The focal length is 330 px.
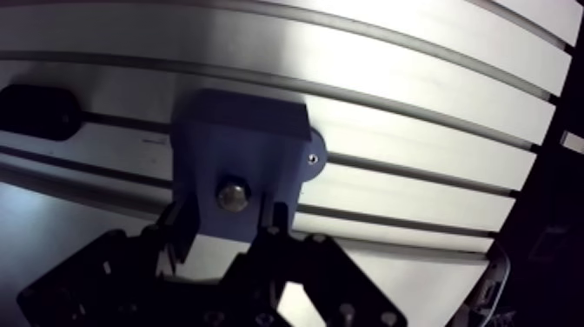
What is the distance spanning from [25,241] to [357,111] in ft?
1.257

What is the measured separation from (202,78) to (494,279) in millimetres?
357

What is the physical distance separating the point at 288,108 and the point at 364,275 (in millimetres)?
137

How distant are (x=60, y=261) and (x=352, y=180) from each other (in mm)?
327

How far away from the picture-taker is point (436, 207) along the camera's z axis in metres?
0.276

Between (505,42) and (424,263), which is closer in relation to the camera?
(505,42)

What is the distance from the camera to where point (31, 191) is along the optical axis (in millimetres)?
260

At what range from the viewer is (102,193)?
0.276 metres

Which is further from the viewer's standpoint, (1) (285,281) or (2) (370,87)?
(2) (370,87)

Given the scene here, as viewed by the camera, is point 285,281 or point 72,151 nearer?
point 285,281

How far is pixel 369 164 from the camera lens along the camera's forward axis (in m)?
0.265

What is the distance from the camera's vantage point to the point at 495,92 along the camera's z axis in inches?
8.88

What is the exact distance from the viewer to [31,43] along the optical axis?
0.205m

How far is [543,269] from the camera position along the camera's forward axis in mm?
1660

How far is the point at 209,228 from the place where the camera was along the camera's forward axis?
19.7 cm

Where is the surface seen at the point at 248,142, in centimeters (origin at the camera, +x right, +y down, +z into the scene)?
(-2.1, -1.6, 17.2)

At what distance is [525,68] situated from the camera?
214 mm

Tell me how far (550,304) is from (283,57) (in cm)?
284.9

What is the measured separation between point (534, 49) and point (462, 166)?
0.400ft

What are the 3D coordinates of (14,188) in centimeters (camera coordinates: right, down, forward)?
(-28.5, 1.6, 25.9)

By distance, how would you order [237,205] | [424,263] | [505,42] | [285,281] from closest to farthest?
[285,281]
[237,205]
[505,42]
[424,263]

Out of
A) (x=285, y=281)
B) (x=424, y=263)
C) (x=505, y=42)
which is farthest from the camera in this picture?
(x=424, y=263)

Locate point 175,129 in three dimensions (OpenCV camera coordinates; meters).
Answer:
(-0.059, -0.023, 0.168)
